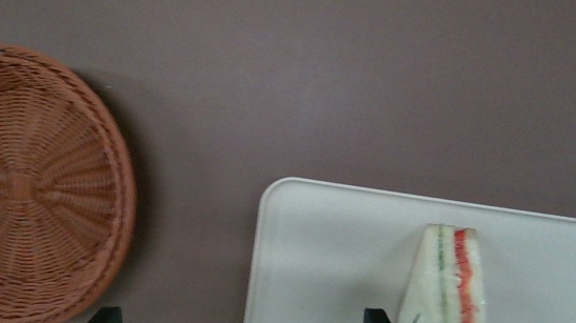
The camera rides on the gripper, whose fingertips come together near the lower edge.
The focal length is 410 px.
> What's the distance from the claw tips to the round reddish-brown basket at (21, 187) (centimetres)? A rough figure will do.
around 40 cm
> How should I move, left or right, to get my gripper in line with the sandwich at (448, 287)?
right
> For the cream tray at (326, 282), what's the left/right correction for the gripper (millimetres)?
right: 66 mm
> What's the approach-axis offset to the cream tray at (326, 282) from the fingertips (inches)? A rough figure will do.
around 10 in
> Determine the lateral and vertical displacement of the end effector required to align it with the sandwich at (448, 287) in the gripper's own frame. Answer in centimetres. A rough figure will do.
right: 16 cm, down: 7 cm
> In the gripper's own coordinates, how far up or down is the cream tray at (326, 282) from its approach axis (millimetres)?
down: 96 mm
